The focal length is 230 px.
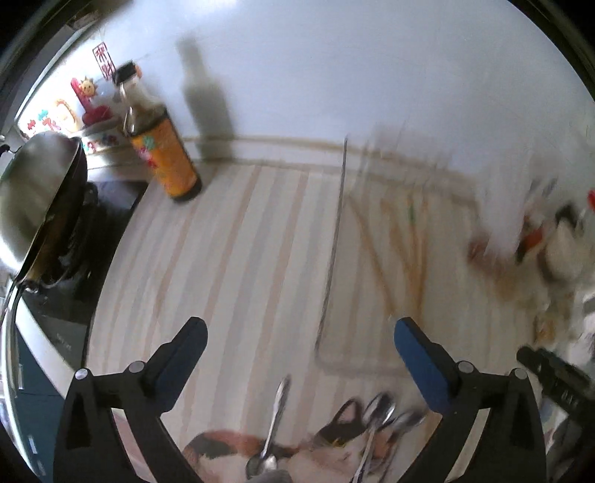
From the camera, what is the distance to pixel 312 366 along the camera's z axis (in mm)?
244

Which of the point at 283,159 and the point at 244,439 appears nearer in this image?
the point at 244,439

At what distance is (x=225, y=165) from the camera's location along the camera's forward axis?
1.185 ft

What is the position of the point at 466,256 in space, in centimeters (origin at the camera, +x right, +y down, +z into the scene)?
(26.7, 0.7, 29.6)

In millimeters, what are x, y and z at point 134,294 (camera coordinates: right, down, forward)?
(-246, 64, 272)

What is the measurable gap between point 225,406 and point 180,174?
0.312 m

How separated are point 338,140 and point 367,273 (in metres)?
0.193

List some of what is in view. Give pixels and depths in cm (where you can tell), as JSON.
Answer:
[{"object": "clear tray", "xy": [335, 230]}, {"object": "wok", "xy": [34, 193]}, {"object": "sauce bottle", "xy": [164, 156], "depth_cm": 23.8}]

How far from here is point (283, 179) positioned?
0.346 metres

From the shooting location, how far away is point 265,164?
0.362 meters

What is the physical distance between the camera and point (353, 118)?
10.36 inches

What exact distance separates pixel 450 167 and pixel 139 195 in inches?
21.05

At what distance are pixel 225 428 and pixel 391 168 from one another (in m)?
0.434

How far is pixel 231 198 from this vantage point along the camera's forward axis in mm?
333

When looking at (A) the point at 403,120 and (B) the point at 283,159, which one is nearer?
(A) the point at 403,120

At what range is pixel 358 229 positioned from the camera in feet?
1.019

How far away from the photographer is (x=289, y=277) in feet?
0.938

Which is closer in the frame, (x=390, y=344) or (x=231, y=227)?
(x=390, y=344)
